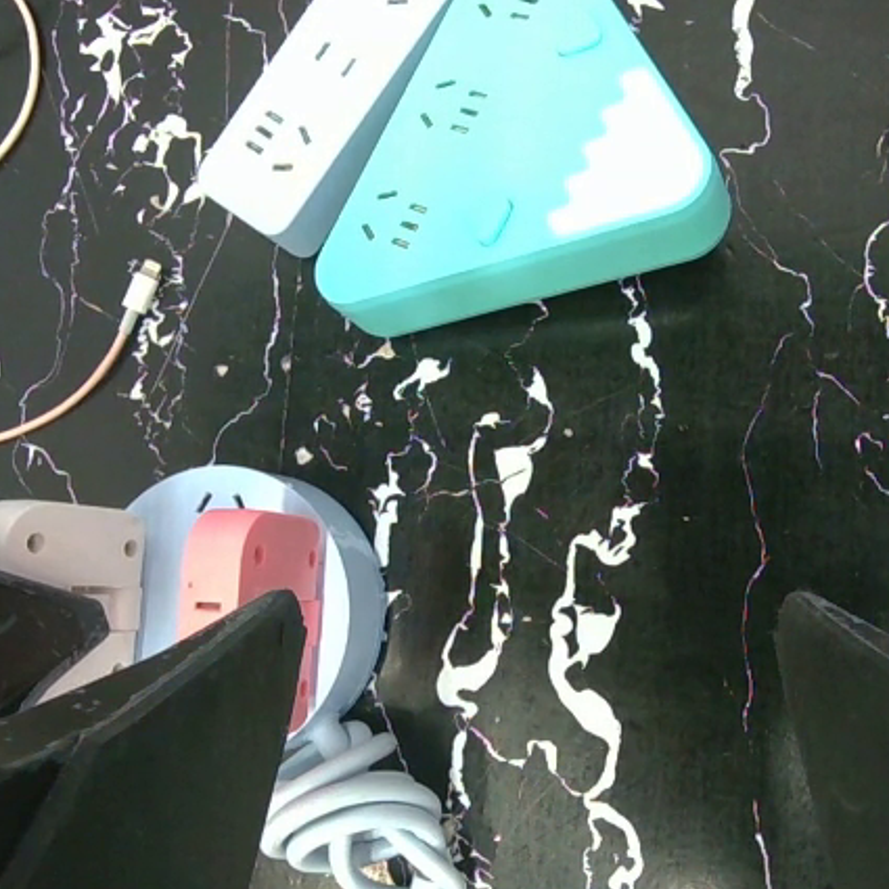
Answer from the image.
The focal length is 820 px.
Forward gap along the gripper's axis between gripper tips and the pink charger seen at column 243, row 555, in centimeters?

For the fingertips to be even with the pink charger seen at column 243, row 555, the arm must advance 4.5 centimeters.

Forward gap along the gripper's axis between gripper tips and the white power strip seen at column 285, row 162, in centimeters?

For the fingertips to be even with the white power strip seen at column 285, row 162, the arm must advance 19.4 centimeters.

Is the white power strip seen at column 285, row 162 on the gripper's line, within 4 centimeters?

No

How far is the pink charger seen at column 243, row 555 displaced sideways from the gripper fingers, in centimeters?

Centering the tool tip on the pink charger seen at column 243, row 555 calls for a sideways translation of 7.7 centimeters left.

